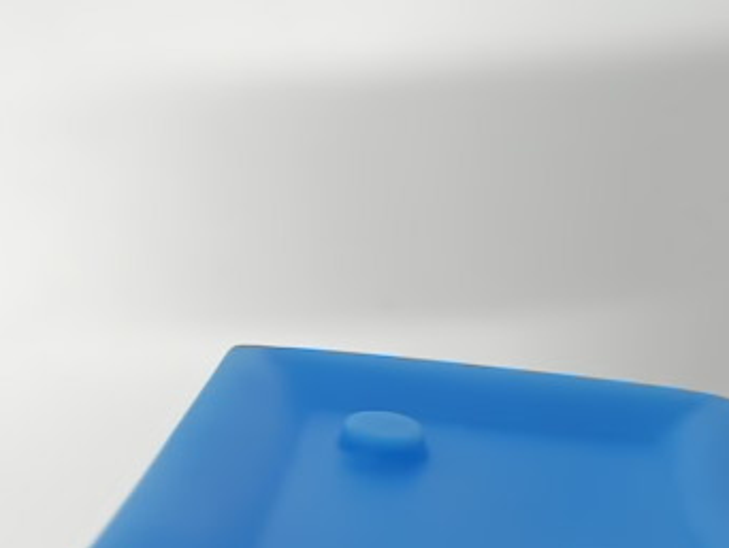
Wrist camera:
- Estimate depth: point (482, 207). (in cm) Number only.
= 19.6
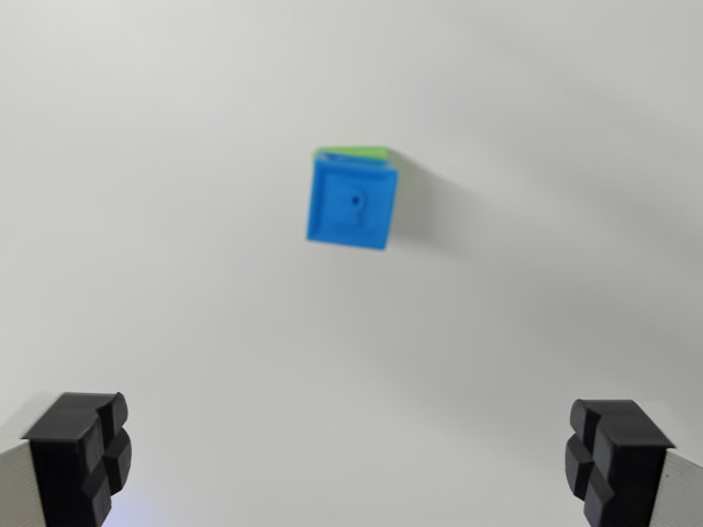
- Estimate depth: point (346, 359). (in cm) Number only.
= 49.4
